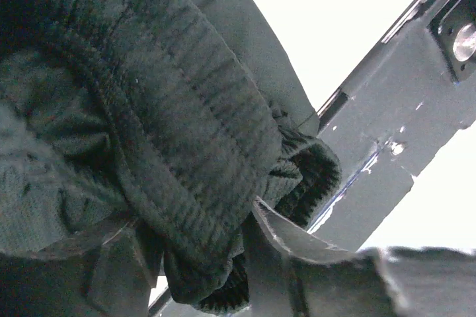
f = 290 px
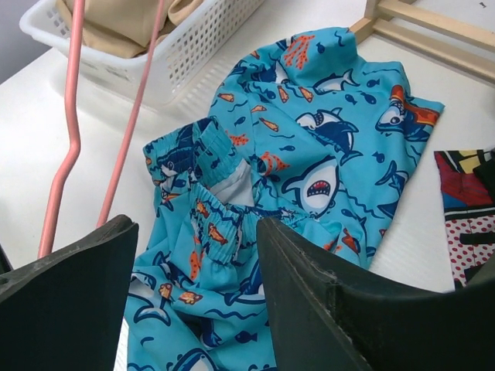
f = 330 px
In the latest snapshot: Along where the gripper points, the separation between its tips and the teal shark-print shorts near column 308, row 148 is 15.9 cm.
